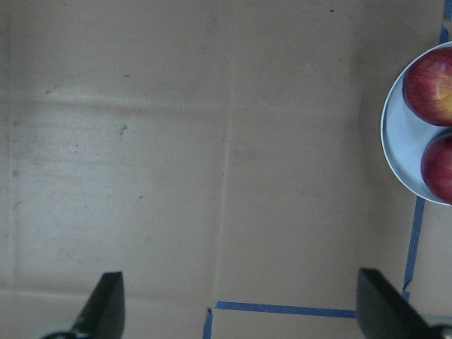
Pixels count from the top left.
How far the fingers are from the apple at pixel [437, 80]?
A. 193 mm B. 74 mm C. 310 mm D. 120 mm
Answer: C
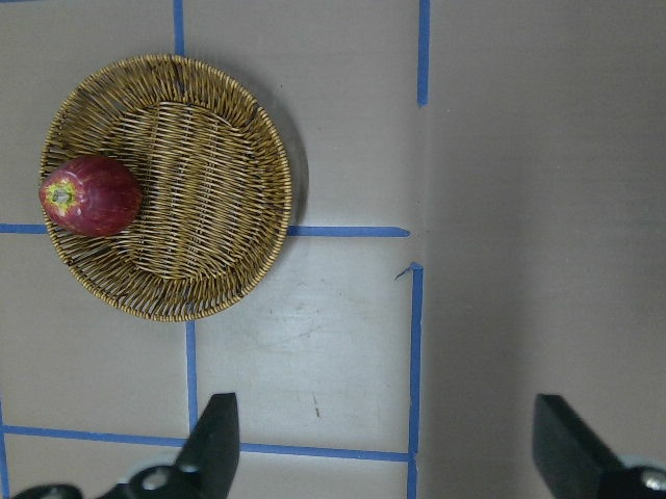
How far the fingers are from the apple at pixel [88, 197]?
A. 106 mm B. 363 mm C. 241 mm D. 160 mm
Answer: B
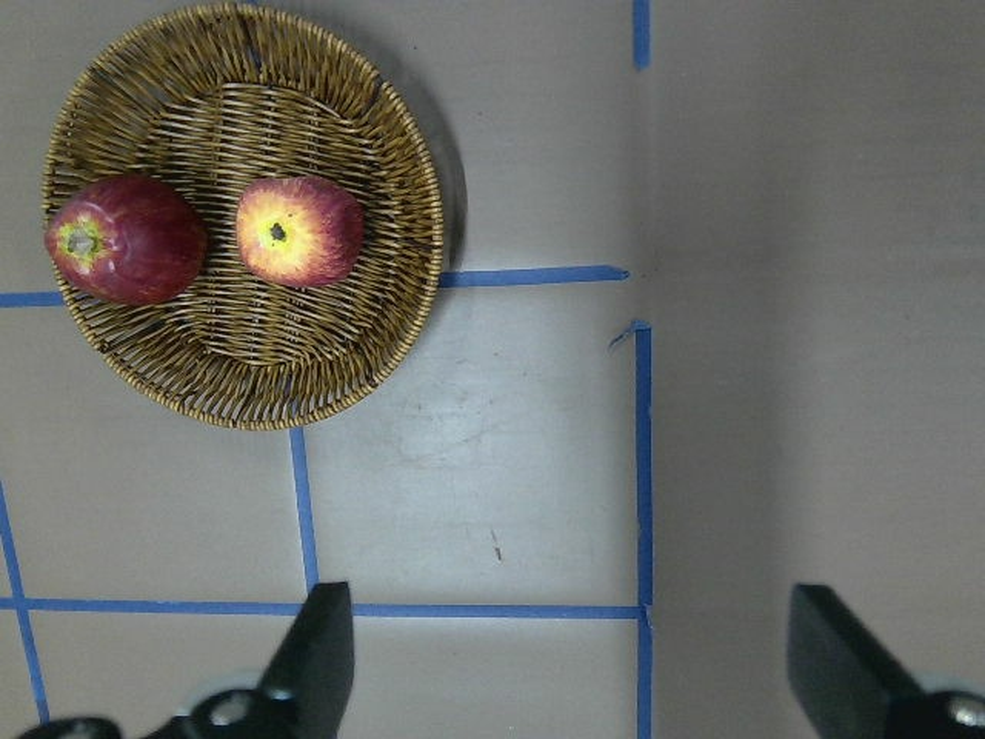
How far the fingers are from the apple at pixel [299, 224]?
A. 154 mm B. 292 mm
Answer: B
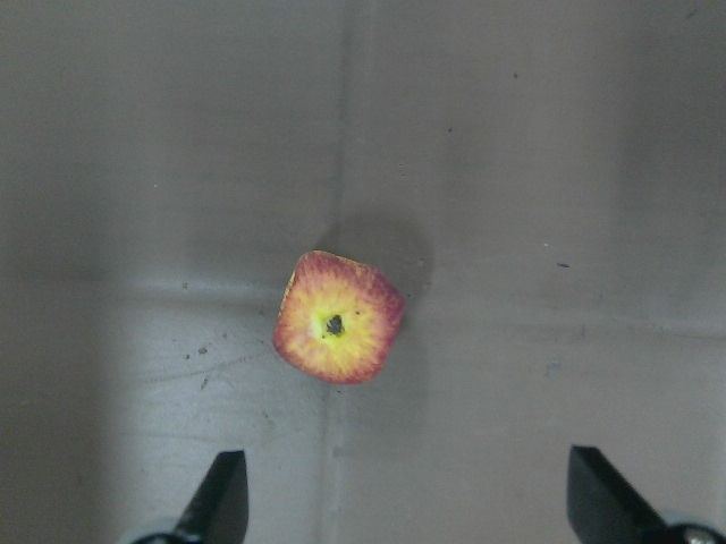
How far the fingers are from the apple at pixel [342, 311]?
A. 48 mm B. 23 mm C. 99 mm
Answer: C
